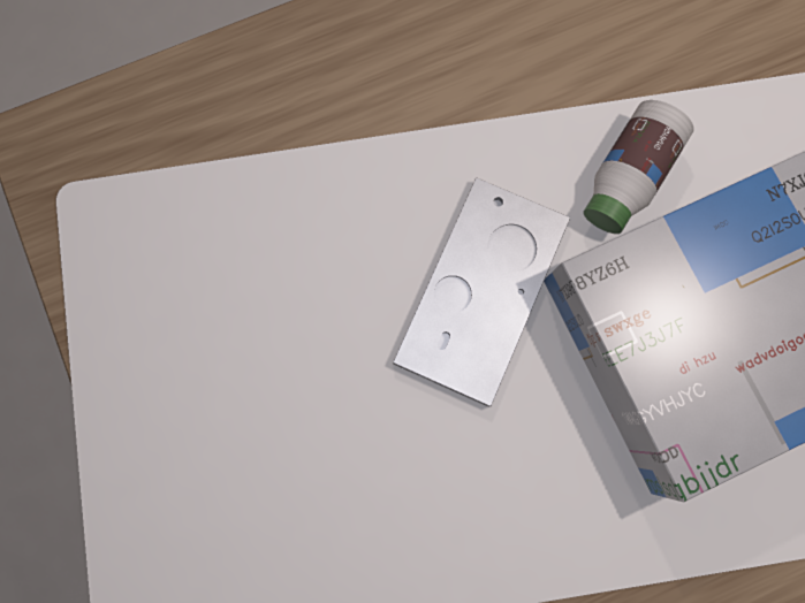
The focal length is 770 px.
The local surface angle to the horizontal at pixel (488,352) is 0 deg.
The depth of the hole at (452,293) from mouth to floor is 5 mm.
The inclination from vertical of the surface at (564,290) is 0 deg.
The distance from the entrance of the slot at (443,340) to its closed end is 8 mm.
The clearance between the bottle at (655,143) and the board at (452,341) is 9 mm.
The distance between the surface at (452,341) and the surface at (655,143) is 193 mm.
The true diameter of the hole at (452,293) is 27 mm.
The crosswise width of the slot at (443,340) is 6 mm.
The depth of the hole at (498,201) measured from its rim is 8 mm.
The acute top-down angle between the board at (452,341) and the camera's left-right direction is 66 deg.
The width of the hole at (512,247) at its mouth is 35 mm.
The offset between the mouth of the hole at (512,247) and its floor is 3 mm.
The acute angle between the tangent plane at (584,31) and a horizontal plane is 0 deg.
